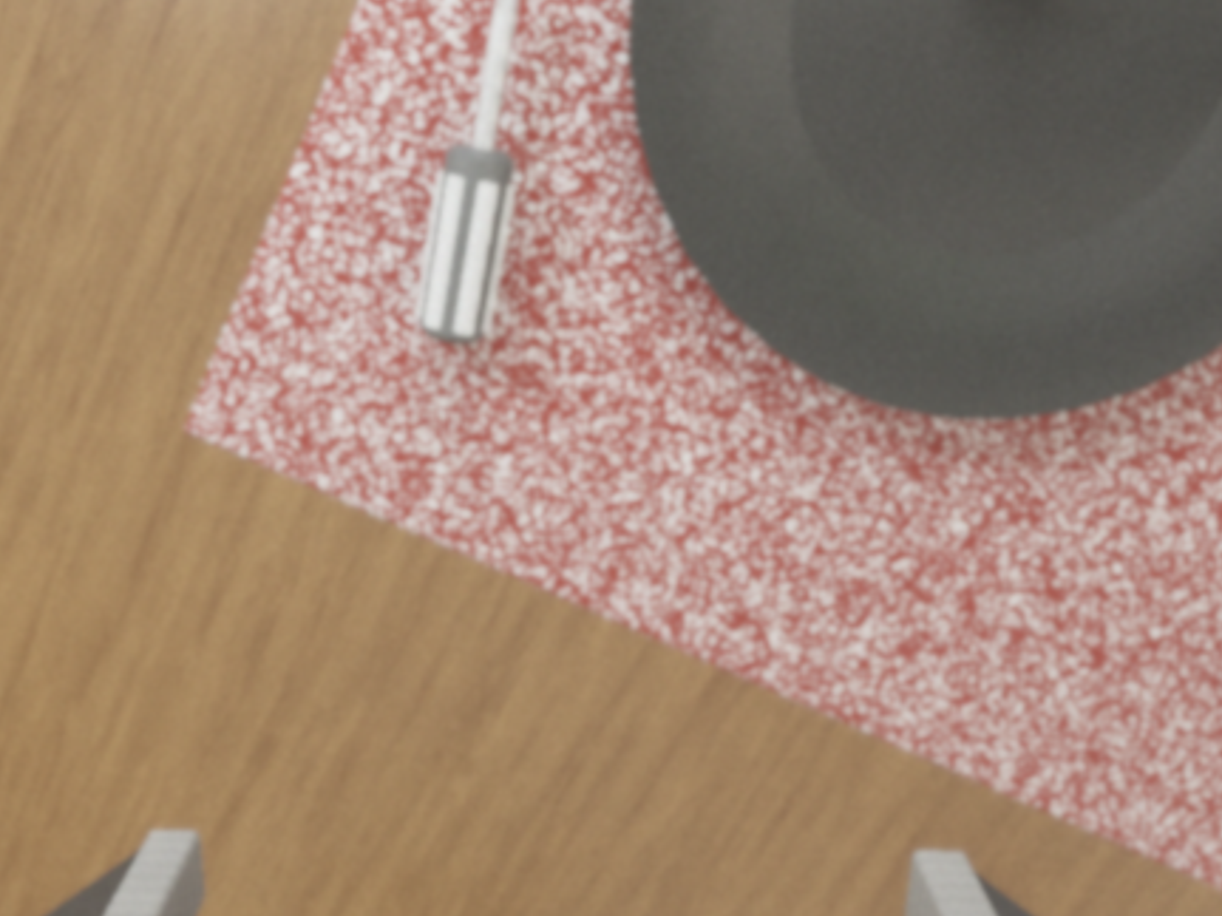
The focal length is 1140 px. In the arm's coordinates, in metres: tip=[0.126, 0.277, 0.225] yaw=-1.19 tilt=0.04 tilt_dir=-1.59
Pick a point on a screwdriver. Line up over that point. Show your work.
Screwdriver: at (472, 205)
Spot straight below the gripper: (528, 325)
Offset right in the picture: about -0.019 m
Offset up in the picture: about 0.044 m
Picture right, in the arm's axes = (cos(yaw), sin(yaw)) = (cos(-1.19), sin(-1.19)) = (0.372, -0.928)
Picture up, in the arm's axes = (-sin(yaw), cos(yaw)) = (0.928, 0.372)
Move = offset right * picture right + offset up * picture up = -0.019 * (0.372, -0.928) + 0.044 * (0.928, 0.372) = (0.034, 0.034) m
New position = tip + move = (0.126, 0.277) + (0.034, 0.034) = (0.160, 0.311) m
Distance to move = sqrt(0.034^2 + 0.034^2) = 0.048 m
Lined up before the move (within 0.02 m)? 0.048 >= 0.02, so no
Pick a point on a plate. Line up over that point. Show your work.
Plate: at (1019, 151)
Spot straight below the gripper: (528, 325)
Offset right in the picture: about 0.165 m
Offset up in the picture: about 0.061 m
Picture right, in the arm's axes = (cos(yaw), sin(yaw)) = (cos(-1.19), sin(-1.19)) = (0.372, -0.928)
Picture up, in the arm's axes = (-sin(yaw), cos(yaw)) = (0.928, 0.372)
Move = offset right * picture right + offset up * picture up = 0.165 * (0.372, -0.928) + 0.061 * (0.928, 0.372) = (0.118, -0.130) m
New position = tip + move = (0.126, 0.277) + (0.118, -0.130) = (0.244, 0.147) m
Distance to move = sqrt(0.118^2 + (-0.130)^2) = 0.176 m
Lined up before the move (within 0.02 m)? 0.176 >= 0.02, so no
